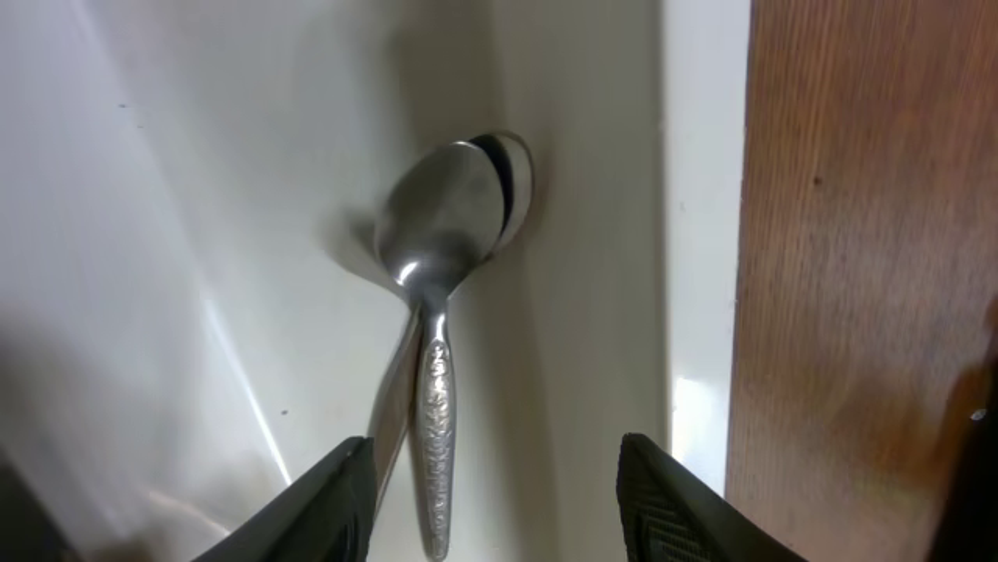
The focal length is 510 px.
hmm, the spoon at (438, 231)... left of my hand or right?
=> Looks like left.
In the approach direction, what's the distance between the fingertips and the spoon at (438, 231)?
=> It's 3.3 centimeters.
